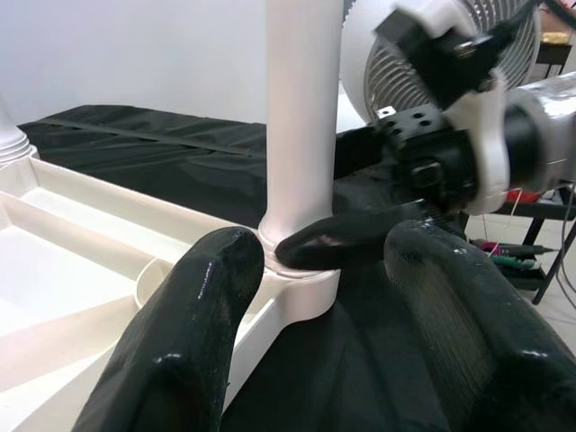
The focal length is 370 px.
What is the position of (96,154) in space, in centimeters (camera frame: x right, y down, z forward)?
(-21.5, -6.7, 40.0)

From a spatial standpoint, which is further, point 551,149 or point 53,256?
point 53,256

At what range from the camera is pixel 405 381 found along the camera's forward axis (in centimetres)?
18.8

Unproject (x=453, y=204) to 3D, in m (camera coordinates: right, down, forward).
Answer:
(0.081, -0.005, 0.184)

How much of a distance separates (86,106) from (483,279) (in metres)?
0.63

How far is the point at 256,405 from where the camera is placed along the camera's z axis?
0.580 ft

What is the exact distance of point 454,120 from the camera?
183 millimetres

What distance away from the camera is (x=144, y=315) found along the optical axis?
6.4cm

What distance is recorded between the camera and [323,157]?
17.7 cm

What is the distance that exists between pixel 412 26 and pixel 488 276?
122mm

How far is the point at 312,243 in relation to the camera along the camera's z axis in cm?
17.2

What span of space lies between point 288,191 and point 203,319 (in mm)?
125

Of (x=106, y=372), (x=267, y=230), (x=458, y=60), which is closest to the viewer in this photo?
(x=106, y=372)

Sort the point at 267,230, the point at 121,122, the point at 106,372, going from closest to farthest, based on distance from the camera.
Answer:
the point at 106,372 → the point at 267,230 → the point at 121,122

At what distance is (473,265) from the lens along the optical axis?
2.71 inches

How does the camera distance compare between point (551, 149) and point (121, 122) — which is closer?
point (551, 149)

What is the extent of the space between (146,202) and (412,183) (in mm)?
180

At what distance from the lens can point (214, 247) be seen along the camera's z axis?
81 mm

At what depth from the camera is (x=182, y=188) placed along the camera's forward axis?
1.095 feet

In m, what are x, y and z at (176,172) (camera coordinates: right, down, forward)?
(-0.114, -0.042, 0.363)

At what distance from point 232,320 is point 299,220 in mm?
117

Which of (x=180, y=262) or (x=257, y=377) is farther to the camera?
(x=257, y=377)
